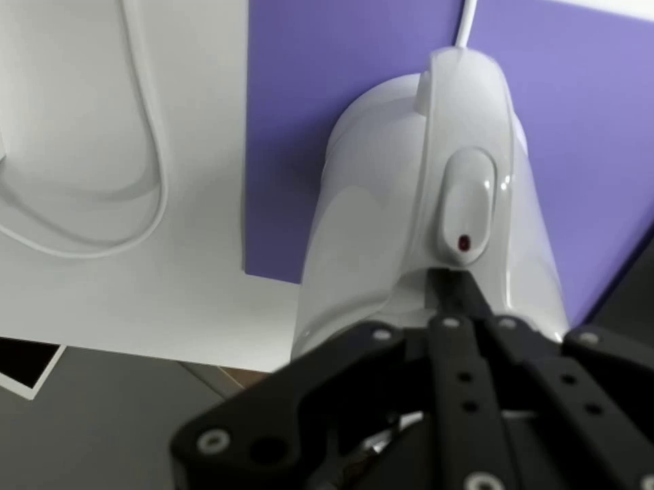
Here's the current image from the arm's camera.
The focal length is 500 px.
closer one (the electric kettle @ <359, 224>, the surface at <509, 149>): the surface at <509, 149>
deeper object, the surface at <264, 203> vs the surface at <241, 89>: the surface at <264, 203>
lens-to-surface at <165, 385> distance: 161.8 centimetres
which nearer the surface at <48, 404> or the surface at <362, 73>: the surface at <362, 73>
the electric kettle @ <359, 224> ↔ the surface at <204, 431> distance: 14.0 centimetres
